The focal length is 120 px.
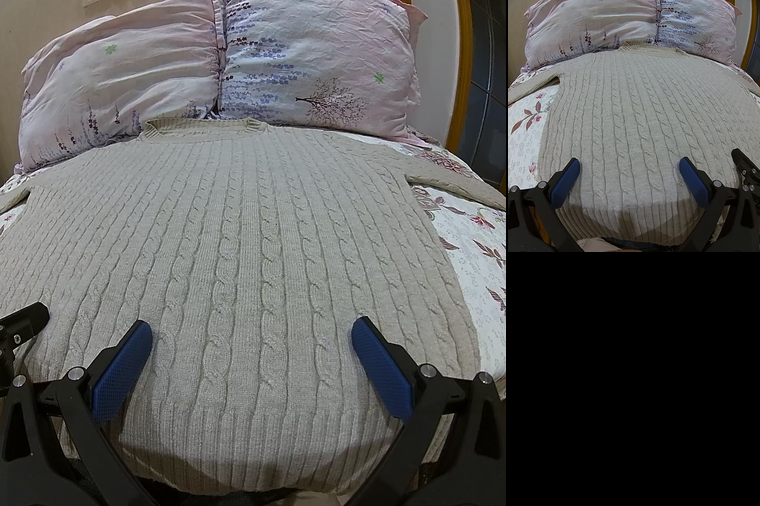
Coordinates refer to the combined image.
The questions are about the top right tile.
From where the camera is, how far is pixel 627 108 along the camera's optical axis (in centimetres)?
15.6

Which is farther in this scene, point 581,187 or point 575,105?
point 575,105

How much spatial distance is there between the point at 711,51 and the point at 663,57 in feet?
0.904

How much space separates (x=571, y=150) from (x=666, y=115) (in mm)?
123

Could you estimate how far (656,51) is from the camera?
0.346 m

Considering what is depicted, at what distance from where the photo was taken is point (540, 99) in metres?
0.186

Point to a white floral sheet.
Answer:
(514, 139)

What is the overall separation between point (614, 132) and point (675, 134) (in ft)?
0.232

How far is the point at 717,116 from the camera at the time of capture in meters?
0.152

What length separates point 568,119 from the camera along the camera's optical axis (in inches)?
5.57

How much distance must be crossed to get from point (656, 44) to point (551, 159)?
0.473 metres

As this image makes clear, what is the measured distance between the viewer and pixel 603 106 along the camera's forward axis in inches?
6.23

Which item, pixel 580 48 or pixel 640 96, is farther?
pixel 580 48

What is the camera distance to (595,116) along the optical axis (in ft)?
0.480

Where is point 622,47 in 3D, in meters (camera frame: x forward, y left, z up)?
(0.330, 0.037, 0.259)

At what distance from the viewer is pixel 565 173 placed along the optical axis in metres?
0.078

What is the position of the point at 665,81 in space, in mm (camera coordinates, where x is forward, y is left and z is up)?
(207, -58, 83)

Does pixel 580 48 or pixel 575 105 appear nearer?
pixel 575 105

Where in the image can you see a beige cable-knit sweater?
(631,108)
